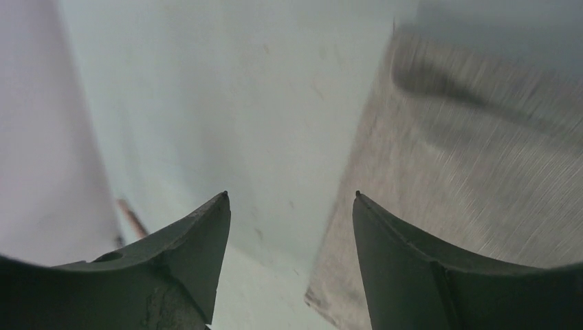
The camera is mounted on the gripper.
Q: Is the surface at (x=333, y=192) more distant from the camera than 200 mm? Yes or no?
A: yes
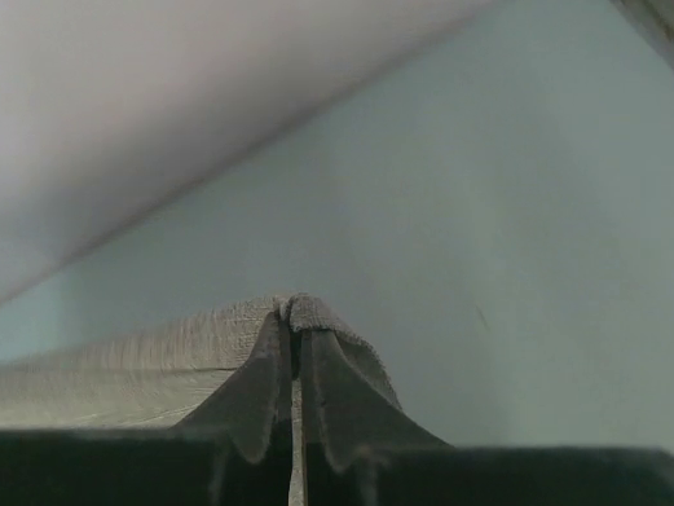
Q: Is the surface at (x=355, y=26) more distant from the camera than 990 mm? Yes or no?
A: no
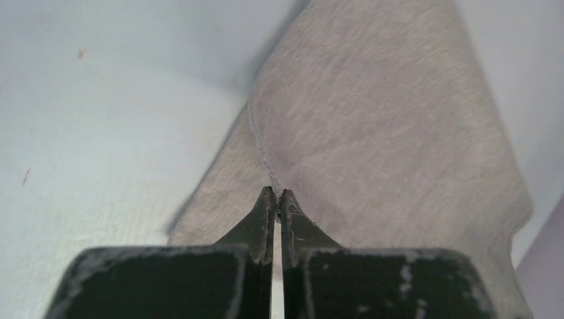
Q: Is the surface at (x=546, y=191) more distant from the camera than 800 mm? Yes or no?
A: no
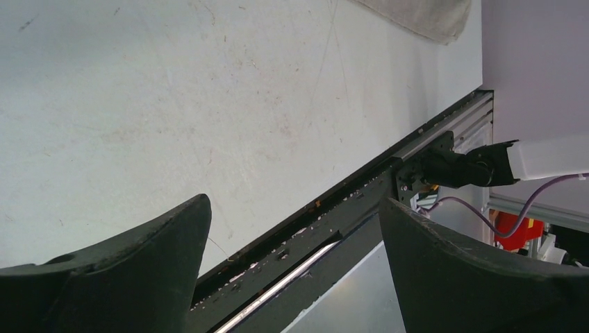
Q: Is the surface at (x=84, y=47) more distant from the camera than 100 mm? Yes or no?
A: yes
